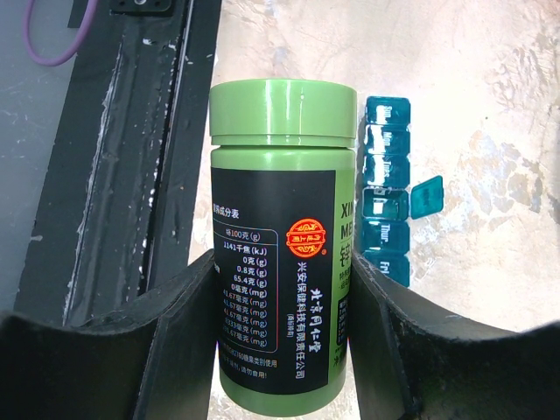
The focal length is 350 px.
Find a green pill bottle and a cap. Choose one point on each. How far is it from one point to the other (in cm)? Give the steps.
Green pill bottle: pixel (284, 133), depth ≈ 9.5 cm
Cap: pixel (269, 111), depth ≈ 9.4 cm
Offset in the image plane ≈ 0.7 cm
Depth offset = 9.5 − 9.4 = 0.1 cm
Straight-line distance = √(offset in the image plane² + depth offset²) = √(0.7² + 0.1²) = 0.7 cm
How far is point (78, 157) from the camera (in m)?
0.336
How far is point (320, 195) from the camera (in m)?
0.101
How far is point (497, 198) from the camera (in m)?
0.307
